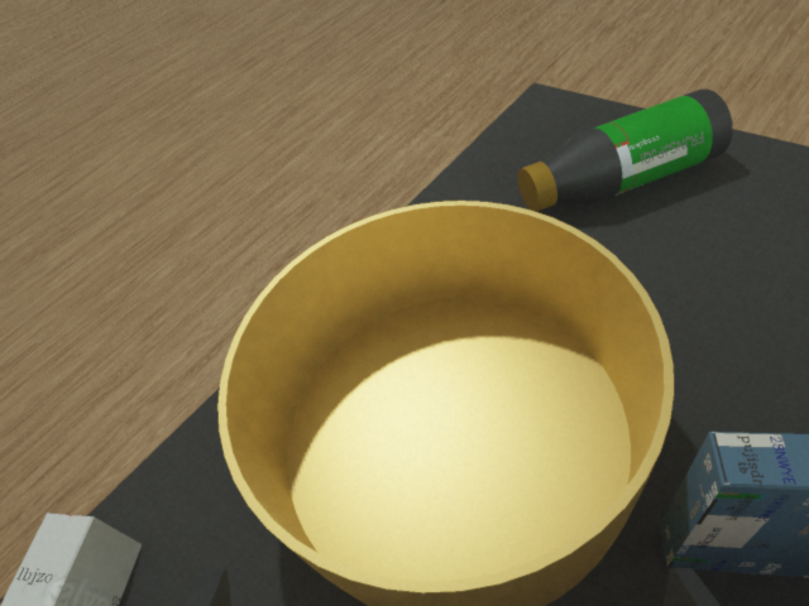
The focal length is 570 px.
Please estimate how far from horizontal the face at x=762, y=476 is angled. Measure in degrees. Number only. 0
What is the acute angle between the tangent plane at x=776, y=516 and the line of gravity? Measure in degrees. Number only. 0
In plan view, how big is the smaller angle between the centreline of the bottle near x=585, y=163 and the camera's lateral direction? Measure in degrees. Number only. 19
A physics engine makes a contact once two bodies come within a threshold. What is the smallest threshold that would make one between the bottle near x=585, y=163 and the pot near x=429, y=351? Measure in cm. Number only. 6.3
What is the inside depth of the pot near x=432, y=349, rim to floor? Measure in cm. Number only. 7.4
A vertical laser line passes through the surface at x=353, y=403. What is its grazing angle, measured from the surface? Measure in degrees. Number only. 90
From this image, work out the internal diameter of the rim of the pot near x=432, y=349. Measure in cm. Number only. 18.2
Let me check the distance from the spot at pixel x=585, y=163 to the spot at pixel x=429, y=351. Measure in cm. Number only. 15.5
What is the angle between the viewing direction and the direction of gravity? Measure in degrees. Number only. 40
